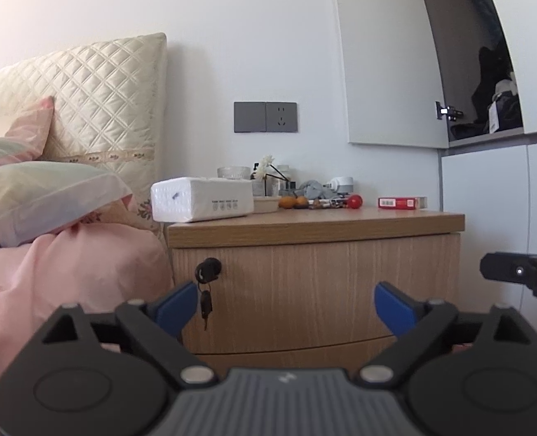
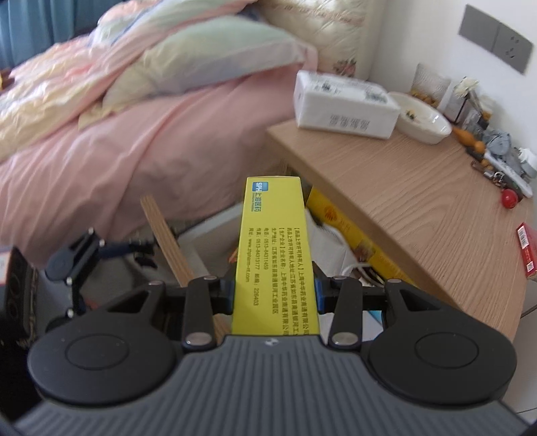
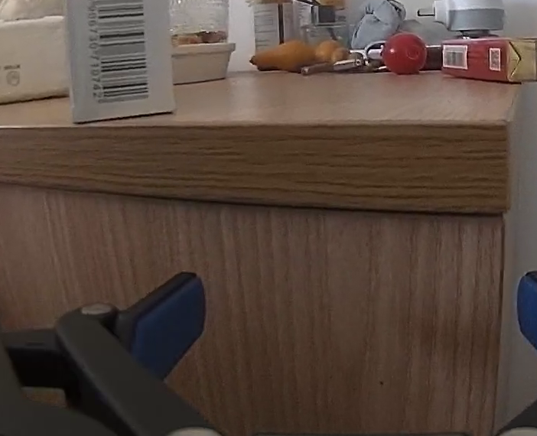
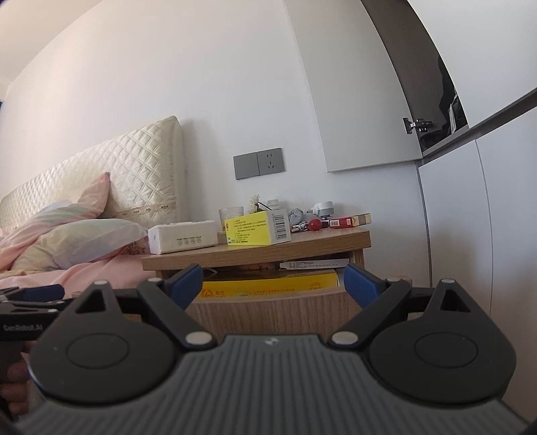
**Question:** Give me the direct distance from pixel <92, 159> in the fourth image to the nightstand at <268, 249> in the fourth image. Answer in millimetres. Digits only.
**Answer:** 933

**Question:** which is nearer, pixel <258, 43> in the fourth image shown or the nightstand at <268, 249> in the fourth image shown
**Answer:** nightstand at <268, 249> in the fourth image shown

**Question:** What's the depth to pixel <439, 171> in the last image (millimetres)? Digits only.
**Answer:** 615

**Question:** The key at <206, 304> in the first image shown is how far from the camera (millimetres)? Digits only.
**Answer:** 336

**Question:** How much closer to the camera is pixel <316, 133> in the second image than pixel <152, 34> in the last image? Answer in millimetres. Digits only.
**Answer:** 644

